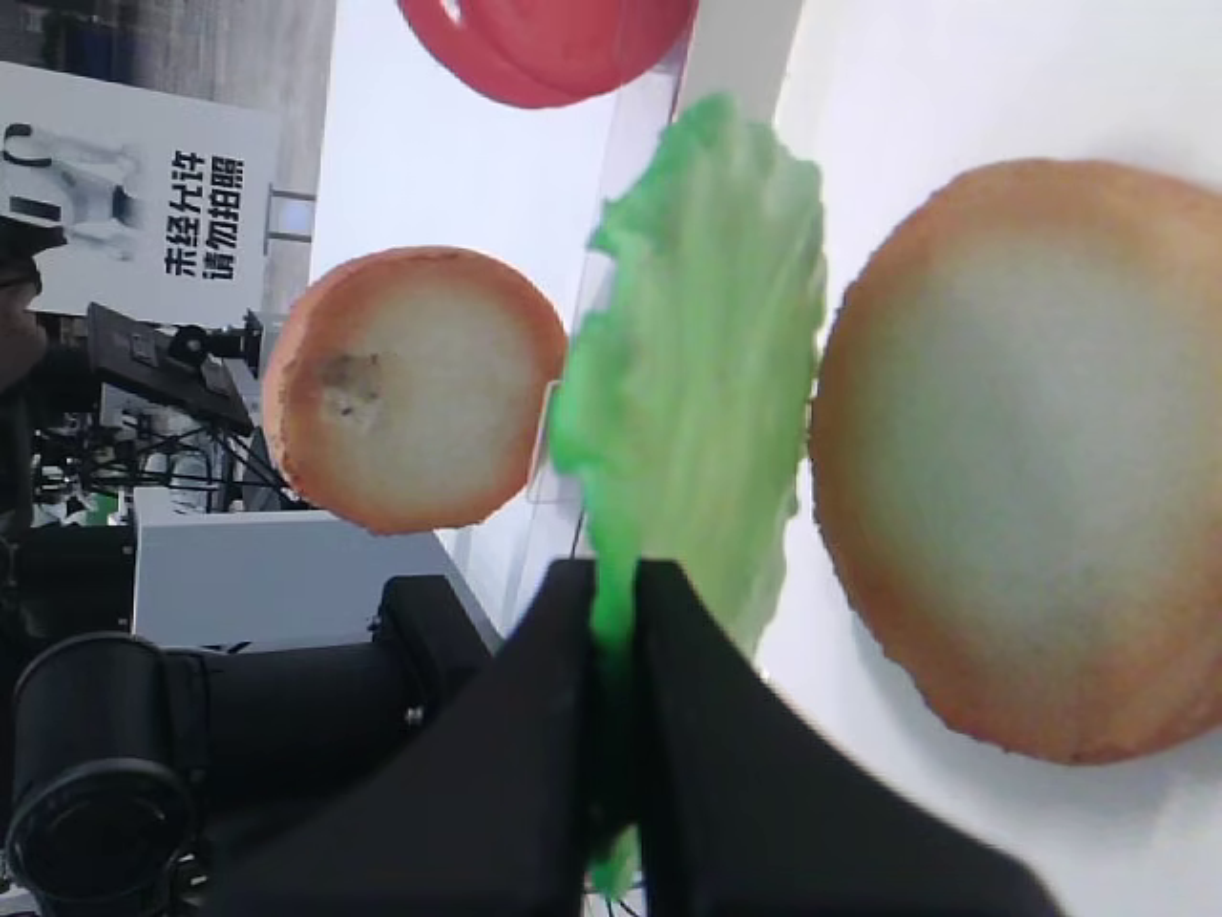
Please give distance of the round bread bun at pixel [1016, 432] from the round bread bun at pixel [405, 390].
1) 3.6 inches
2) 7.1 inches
2
